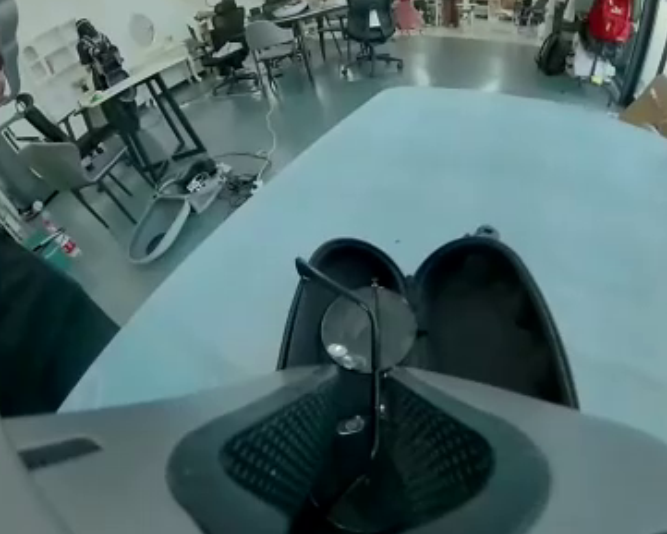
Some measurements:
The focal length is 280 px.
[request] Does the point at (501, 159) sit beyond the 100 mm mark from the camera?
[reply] yes
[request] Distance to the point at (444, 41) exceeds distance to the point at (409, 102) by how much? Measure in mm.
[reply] 2850 mm
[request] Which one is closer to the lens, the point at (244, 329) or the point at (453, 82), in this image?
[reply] the point at (244, 329)
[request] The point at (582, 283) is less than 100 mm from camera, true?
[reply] no
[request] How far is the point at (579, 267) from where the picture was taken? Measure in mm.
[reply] 161 mm
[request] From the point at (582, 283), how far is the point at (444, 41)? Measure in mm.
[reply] 4872 mm
